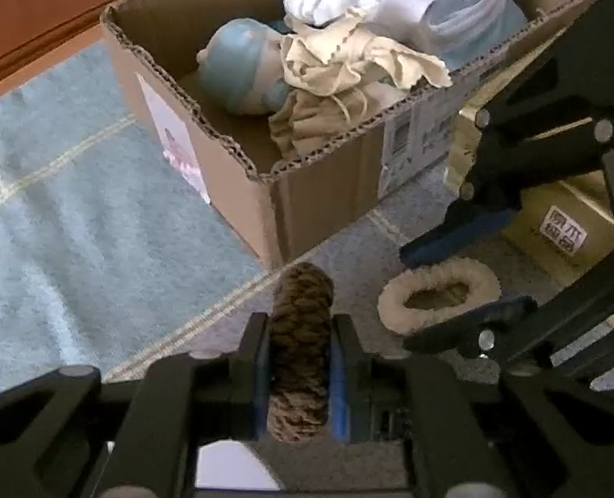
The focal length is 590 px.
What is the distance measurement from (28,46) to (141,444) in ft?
1.54

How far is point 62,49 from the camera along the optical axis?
0.35 m

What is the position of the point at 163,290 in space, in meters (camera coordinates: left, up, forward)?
(0.064, -0.019, 0.259)

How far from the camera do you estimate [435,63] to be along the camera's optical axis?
0.23 m

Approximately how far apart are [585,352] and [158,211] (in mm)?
203

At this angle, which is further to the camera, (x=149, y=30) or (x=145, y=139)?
(x=145, y=139)

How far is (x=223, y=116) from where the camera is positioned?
30.4cm

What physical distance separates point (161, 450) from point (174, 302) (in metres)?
0.19

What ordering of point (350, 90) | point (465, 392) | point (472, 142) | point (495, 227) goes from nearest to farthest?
point (465, 392) < point (495, 227) < point (472, 142) < point (350, 90)

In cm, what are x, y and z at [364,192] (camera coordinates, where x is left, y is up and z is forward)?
(-2.5, 2.4, 25.3)

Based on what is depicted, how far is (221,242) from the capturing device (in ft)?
0.89

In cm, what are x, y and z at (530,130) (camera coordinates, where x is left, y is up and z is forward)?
(-7.9, 4.0, 19.4)

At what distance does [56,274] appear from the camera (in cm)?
26.4

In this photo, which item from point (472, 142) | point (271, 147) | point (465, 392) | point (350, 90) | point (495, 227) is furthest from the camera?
point (271, 147)

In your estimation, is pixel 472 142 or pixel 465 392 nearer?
pixel 465 392

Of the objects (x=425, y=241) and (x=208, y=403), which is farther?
(x=425, y=241)

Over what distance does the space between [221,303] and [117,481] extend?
190 millimetres

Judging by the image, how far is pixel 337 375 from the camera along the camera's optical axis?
123 mm

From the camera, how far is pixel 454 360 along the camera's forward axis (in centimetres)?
23.7

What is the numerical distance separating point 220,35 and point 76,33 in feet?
0.89

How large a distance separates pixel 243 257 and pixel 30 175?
132 millimetres

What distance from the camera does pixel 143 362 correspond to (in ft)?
0.79

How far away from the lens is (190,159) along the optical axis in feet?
0.84
